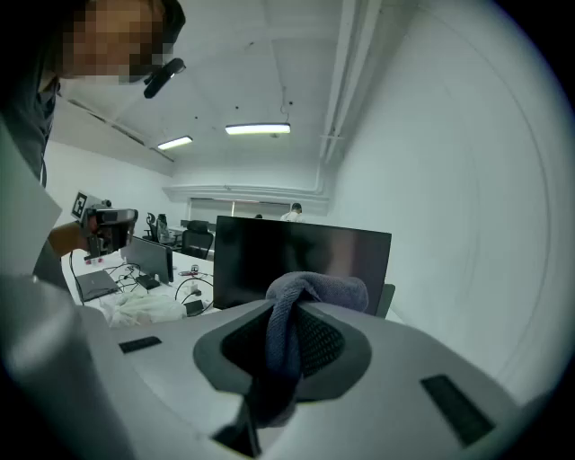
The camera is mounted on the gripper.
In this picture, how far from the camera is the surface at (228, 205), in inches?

Around 138.5 inches.

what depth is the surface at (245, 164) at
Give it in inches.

Around 121.1 inches.

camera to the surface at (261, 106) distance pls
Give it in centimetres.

Around 190.0 centimetres.

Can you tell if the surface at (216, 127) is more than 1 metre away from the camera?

Yes.

